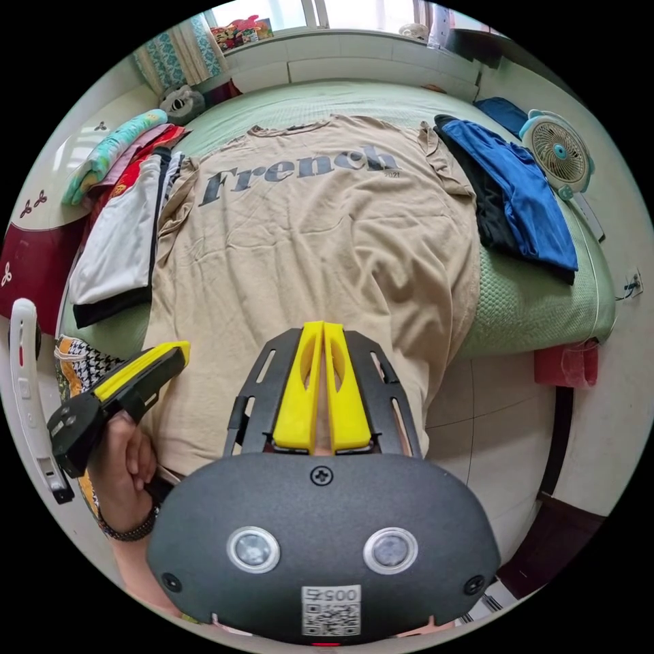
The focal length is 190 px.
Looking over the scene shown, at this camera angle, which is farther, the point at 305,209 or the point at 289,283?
the point at 305,209

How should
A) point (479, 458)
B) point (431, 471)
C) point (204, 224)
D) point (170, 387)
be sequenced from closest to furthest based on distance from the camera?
1. point (431, 471)
2. point (170, 387)
3. point (204, 224)
4. point (479, 458)

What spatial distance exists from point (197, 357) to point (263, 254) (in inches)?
7.24

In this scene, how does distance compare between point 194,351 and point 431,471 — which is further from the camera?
point 194,351

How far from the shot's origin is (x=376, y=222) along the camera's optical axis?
0.845 feet

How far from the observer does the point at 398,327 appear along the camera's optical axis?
0.227 metres

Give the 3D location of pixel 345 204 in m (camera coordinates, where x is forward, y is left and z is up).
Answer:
(0.271, -0.025, 0.205)

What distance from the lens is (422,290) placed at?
0.226 meters

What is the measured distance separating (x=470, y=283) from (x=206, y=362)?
0.401 metres

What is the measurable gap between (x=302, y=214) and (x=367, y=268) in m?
0.149

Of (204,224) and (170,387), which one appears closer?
(170,387)

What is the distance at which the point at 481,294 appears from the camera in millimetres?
231

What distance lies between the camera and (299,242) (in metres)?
0.258

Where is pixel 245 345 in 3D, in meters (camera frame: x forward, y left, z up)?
(0.241, 0.113, -0.019)

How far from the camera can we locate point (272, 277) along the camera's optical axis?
0.252 m

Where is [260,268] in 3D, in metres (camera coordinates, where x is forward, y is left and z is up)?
(0.258, 0.100, 0.091)

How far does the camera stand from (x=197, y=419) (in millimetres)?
219

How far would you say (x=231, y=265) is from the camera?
0.268 metres

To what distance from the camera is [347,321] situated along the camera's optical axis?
8.46 inches

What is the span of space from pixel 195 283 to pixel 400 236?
1.099 ft

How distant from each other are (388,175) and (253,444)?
42.6 centimetres

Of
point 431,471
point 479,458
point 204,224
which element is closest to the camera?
point 431,471
